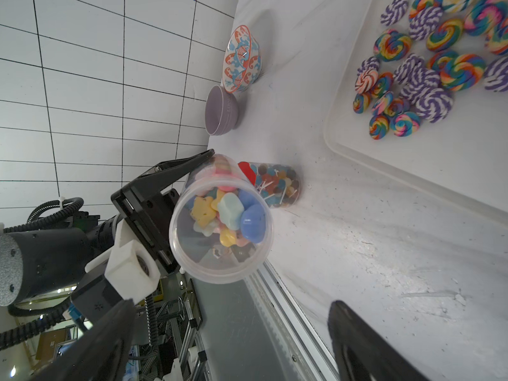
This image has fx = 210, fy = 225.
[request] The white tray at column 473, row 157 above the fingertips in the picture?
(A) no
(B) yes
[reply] B
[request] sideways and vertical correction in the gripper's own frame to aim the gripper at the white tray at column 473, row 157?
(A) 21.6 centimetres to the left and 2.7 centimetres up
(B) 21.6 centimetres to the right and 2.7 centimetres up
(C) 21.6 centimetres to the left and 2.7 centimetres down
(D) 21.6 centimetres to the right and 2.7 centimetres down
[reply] B
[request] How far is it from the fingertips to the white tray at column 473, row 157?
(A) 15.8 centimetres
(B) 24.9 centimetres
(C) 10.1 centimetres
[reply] B
